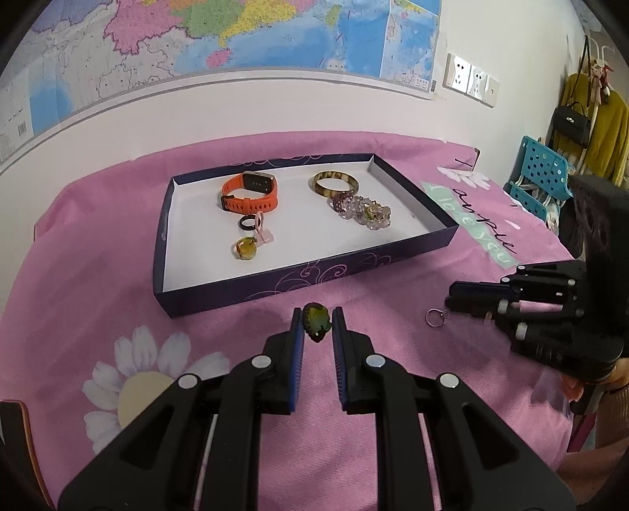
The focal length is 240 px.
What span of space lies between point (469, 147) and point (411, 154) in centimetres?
26.0

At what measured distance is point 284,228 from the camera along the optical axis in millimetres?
250

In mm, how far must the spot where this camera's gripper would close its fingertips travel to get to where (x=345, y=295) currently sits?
73

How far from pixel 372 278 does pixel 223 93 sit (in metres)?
0.33

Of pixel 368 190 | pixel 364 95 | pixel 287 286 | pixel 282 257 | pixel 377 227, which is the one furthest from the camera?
pixel 364 95

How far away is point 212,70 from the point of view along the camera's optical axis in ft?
0.83

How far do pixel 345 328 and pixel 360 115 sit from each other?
42.2 cm

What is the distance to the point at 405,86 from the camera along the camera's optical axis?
37.6 cm

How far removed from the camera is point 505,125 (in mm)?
543

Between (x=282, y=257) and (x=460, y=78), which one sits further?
(x=460, y=78)

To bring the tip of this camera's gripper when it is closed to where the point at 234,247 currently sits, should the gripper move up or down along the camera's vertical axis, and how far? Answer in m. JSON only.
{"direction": "up", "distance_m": 0.041}

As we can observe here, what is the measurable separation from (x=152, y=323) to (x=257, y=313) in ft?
0.29

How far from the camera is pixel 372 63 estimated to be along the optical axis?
327mm

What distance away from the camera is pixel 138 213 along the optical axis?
0.25 meters

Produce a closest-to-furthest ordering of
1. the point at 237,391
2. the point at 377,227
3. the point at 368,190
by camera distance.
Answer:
the point at 237,391, the point at 377,227, the point at 368,190

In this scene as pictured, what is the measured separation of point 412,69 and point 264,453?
588 mm

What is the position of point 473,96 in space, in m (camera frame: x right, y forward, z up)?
(0.408, 0.428, 0.409)

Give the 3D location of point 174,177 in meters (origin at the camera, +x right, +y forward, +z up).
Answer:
(-0.181, 0.259, 0.097)

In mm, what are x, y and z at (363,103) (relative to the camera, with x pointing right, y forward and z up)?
(88, 381, 279)

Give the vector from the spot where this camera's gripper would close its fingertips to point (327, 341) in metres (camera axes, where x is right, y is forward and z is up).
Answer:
(0.008, 0.037, -0.029)

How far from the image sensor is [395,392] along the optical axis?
0.208ft

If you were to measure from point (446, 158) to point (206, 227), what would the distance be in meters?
0.56

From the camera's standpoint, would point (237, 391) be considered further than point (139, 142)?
No

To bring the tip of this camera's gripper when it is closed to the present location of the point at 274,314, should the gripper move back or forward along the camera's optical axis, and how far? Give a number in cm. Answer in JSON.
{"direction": "forward", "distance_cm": 4.9}

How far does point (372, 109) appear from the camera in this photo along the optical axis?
1.296 ft

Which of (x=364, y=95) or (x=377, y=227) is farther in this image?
(x=364, y=95)

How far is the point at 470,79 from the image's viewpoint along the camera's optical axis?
388 mm
